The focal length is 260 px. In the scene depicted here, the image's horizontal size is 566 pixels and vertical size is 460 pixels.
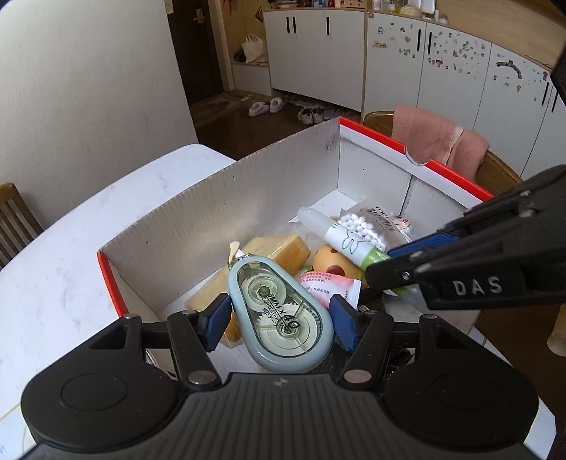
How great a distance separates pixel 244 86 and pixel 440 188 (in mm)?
2850

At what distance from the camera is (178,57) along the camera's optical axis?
6.842 ft

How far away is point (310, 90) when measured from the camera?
1.96 meters

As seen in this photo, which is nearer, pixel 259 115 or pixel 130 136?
pixel 130 136

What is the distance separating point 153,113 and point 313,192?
3.405ft

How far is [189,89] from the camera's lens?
7.870ft

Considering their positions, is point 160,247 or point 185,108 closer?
point 160,247

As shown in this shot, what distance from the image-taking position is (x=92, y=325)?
226mm

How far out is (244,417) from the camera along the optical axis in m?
0.05

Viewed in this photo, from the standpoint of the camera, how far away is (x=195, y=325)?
9.8cm

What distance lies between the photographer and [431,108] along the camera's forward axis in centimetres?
131.4

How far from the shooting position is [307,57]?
1747 mm

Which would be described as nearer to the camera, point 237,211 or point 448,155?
point 237,211

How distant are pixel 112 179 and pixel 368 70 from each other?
166.9cm

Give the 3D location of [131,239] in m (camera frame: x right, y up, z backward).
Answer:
(-0.123, -0.004, -0.195)

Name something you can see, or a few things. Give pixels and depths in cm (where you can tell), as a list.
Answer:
- white marble-look table (71, 230): 33.1 cm
- yellow-tan block (279, 253)

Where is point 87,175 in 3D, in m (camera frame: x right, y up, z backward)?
(-0.826, 0.255, -0.894)

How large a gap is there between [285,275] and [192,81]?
2938 mm
